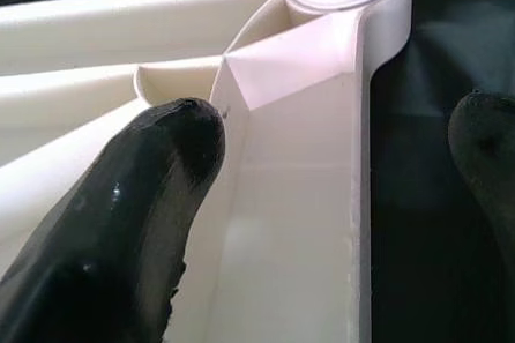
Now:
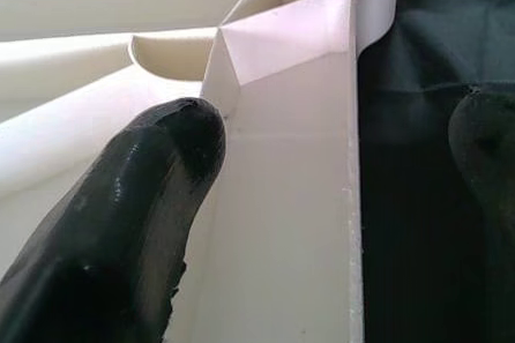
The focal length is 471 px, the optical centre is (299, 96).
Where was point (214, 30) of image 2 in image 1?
[218, 59]
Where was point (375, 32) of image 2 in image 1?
[389, 52]
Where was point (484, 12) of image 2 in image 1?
[512, 24]
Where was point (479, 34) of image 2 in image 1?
[505, 49]
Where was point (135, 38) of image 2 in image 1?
[141, 69]
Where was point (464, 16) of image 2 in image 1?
[489, 30]
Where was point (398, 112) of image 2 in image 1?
[416, 138]
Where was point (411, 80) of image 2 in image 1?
[429, 102]
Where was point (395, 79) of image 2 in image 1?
[413, 101]
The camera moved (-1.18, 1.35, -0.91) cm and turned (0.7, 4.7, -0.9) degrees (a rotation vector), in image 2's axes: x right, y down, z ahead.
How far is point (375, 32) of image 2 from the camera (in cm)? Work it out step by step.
Match in image 1: (389, 52)
Lens distortion: small
Corrected for the turn = (389, 52) rotated by (-0.7, -4.7, 0.9) degrees = (350, 59)
Disparity in y = 59 - 32 = 27 px
Pixels from centre = 59 - 96 = -37 px
Depth = (focal length * move down - pixels from centre * move ahead) / disparity = (471 * 1.35 - (-37) * (-0.91)) / 27 = (635.85 - 33.67) / 27 = 602.18 / 27 = 22.3 cm
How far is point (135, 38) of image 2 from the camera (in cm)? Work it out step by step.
Match in image 1: (141, 69)
Lens distortion: small
Corrected for the turn = (141, 69) rotated by (-0.7, -4.7, 0.9) degrees = (97, 71)
Disparity in x = 97 - 135 = -38 px
Pixels from centre = 97 - 299 = -202 px
Depth = (focal length * move right - pixels from centre * move ahead) / disparity = (471 * (-1.18) - (-202) * (-0.91)) / (-38) = (-555.78 - 183.82) / (-38) = -739.6 / (-38) = 19.5 cm
